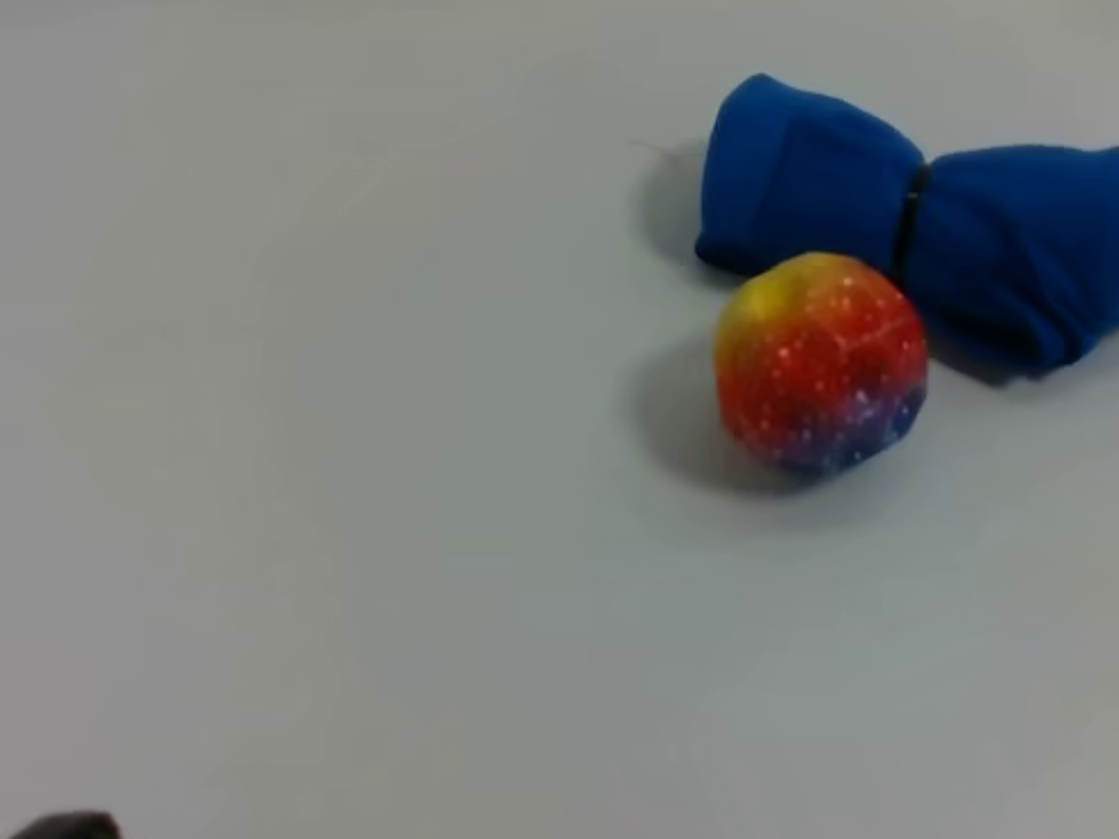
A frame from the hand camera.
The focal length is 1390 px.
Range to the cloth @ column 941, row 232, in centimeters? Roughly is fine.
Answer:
44cm
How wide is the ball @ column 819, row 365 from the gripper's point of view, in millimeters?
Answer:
62mm
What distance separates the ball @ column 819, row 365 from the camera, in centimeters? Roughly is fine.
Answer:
39cm
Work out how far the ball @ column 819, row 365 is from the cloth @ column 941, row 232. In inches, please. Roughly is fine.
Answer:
3in
